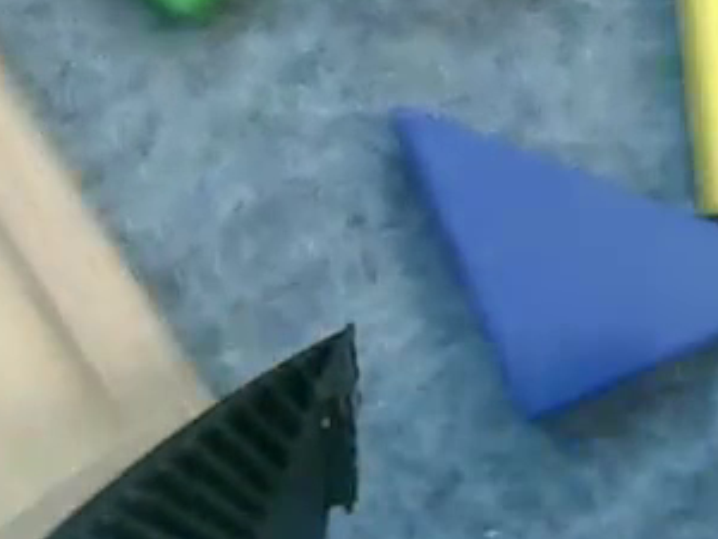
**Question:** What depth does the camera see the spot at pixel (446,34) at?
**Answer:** 6.3 inches

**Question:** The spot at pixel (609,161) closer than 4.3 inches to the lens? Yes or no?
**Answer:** no

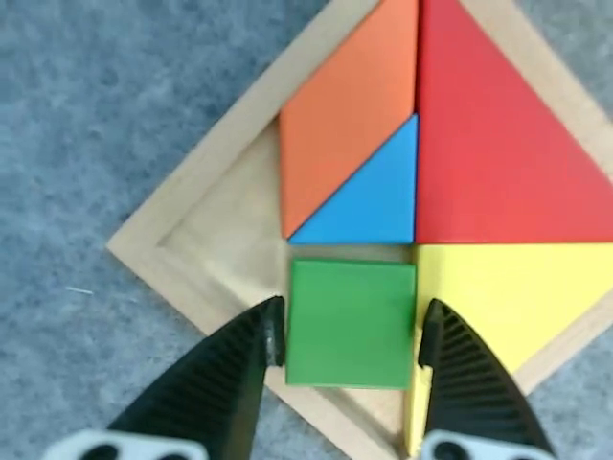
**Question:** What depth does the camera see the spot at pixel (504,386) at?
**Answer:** 3.5 inches

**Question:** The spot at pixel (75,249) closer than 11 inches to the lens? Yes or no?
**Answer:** yes

